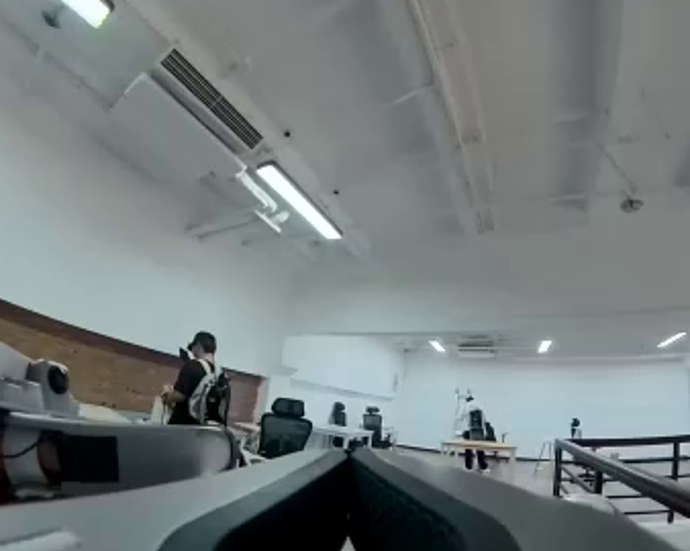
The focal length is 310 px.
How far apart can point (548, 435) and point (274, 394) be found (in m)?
5.416

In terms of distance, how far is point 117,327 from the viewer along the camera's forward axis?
7.881 feet

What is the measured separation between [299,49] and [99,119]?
1.797 m

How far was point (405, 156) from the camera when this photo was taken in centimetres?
269.2

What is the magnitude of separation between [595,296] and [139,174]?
15.374 ft

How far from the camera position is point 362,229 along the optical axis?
375.1cm

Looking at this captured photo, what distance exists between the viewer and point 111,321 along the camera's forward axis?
236.0 cm

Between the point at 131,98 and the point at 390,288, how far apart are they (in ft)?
10.332

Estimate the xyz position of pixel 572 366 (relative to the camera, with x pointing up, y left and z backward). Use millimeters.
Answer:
(-1782, -4661, -5203)

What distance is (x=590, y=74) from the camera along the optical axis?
1680 mm

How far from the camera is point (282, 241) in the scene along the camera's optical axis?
4024mm

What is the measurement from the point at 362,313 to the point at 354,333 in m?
0.277

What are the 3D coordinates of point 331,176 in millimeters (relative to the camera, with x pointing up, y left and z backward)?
(980, 132, -2972)

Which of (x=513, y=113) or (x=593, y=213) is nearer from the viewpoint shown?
(x=513, y=113)

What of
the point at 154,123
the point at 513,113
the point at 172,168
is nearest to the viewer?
the point at 154,123

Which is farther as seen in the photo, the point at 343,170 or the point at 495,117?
the point at 343,170

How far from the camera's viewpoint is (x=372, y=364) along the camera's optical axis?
626.6 cm

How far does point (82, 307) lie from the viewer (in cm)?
214.8

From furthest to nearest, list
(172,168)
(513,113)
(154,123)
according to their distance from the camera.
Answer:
(172,168)
(513,113)
(154,123)

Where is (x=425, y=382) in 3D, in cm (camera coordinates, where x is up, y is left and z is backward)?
(-244.1, -185.0, -658.9)

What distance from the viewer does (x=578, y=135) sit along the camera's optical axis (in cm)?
217.1

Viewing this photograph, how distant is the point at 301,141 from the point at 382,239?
1742 mm
